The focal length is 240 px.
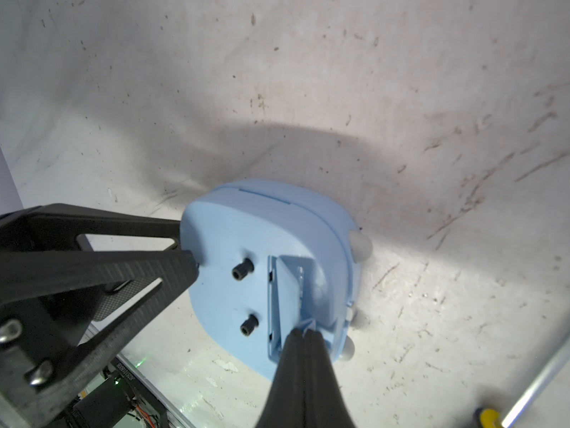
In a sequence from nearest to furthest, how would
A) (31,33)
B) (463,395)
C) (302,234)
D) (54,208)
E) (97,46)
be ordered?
(302,234)
(463,395)
(54,208)
(97,46)
(31,33)

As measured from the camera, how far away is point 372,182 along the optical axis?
0.105m

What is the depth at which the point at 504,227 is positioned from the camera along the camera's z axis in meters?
0.083

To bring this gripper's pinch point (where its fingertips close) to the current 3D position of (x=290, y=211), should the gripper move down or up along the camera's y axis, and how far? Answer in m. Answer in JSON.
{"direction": "up", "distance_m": 0.050}

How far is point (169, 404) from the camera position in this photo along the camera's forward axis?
372mm

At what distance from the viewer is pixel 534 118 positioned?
7.0 centimetres

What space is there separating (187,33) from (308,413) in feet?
0.553

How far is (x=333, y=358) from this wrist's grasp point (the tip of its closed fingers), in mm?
18

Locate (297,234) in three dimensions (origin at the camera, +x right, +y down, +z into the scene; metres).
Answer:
(0.005, 0.007, 0.091)

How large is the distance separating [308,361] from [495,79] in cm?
10.5

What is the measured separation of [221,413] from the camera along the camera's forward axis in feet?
0.907

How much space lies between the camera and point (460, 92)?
78mm

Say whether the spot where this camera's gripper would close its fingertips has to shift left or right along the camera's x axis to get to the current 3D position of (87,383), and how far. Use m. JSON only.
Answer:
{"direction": "left", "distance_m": 0.090}

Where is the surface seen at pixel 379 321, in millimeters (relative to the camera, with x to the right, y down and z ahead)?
(51, 53, 126)

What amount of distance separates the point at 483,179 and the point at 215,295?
0.426 ft

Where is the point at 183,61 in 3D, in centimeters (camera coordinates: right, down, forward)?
(-5.8, -8.3, 14.2)

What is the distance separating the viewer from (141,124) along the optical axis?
0.185m

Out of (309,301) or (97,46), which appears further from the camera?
(97,46)

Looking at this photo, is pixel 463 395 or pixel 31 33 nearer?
pixel 463 395

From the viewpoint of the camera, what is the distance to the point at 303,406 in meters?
0.065

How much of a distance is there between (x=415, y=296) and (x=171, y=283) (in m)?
0.115

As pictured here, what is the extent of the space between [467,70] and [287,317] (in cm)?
10.8

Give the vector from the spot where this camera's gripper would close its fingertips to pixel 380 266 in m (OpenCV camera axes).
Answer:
(0.040, -0.025, 0.020)

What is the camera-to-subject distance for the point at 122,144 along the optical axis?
8.24 inches

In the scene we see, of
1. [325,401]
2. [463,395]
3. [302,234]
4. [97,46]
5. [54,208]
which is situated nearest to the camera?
[325,401]

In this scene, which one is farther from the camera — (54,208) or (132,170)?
(132,170)

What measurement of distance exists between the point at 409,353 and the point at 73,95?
325 mm
